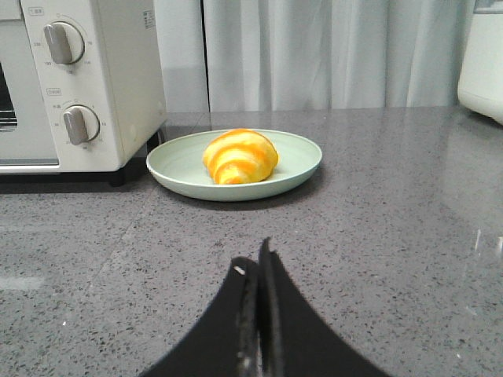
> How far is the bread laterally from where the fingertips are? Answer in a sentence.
I need to move sideways to line up with the bread, and the move is 1.3 centimetres left.
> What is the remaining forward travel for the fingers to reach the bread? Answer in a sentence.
Ignoring sideways offset, the bread is ahead of the fingertips along the approach axis by 27.8 centimetres.
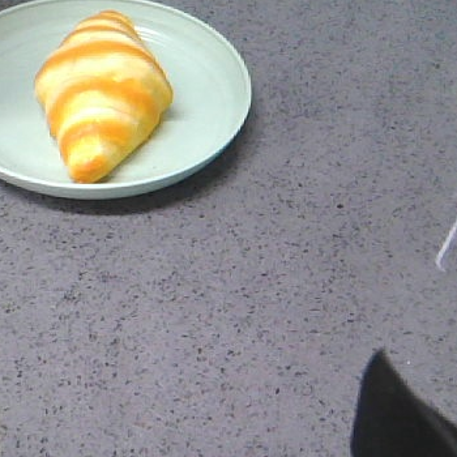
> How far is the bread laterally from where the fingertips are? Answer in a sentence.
I need to move sideways to line up with the bread, and the move is 3.7 centimetres left.
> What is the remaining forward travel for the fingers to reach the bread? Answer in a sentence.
Ignoring sideways offset, the bread is ahead of the fingertips along the approach axis by 28.0 centimetres.
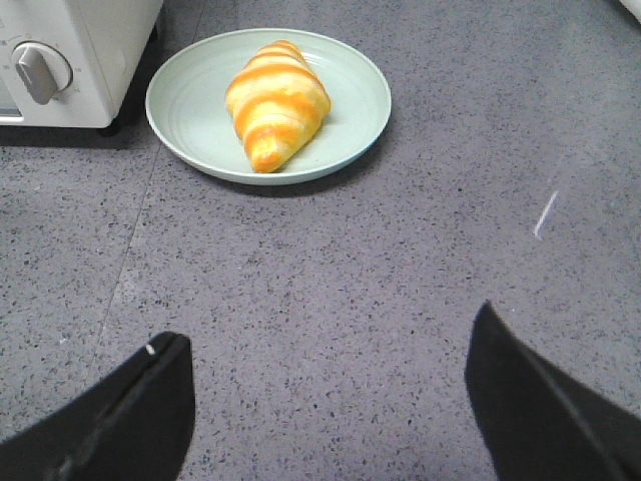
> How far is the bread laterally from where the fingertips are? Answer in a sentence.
I need to move sideways to line up with the bread, and the move is 3.4 centimetres left.
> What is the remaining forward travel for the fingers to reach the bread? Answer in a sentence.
Ignoring sideways offset, the bread is ahead of the fingertips along the approach axis by 27.8 centimetres.
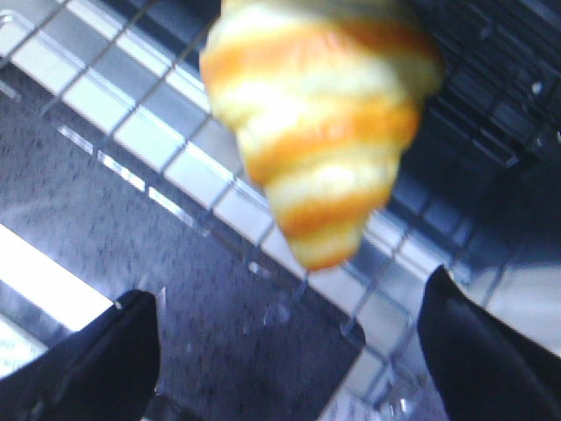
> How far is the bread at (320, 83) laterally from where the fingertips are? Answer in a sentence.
I need to move sideways to line up with the bread, and the move is 1.0 centimetres right.
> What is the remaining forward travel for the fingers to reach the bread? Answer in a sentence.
Ignoring sideways offset, the bread is ahead of the fingertips along the approach axis by 4.5 centimetres.
